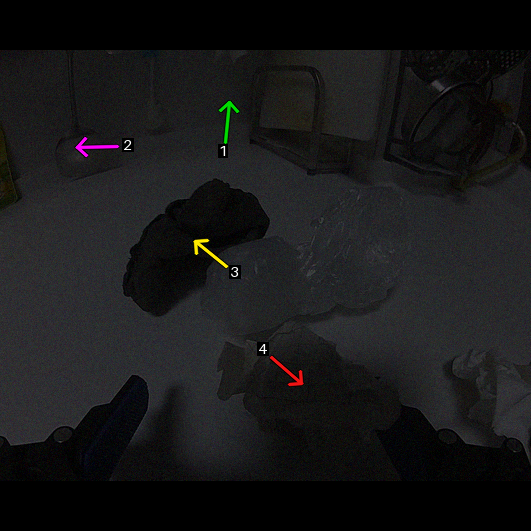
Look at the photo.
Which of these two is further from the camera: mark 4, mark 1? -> Mark 1.
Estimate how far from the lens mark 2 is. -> Around 33.5 centimetres.
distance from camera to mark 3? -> Around 15.5 centimetres.
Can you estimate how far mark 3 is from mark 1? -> Around 45.8 centimetres.
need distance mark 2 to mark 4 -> Around 46.7 centimetres.
